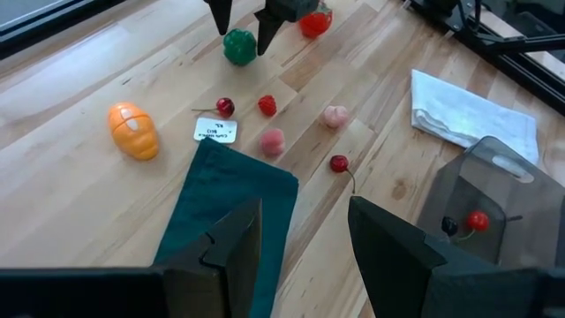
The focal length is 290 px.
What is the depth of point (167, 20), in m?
0.412
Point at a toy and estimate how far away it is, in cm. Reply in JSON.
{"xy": [130, 123], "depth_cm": 30.0}
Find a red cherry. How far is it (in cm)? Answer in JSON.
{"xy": [478, 219], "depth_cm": 38.9}
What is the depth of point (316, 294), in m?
0.310
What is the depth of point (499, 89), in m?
0.569
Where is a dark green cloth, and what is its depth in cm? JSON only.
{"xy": [230, 177], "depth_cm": 32.6}
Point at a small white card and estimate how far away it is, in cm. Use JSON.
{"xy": [218, 129], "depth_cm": 35.9}
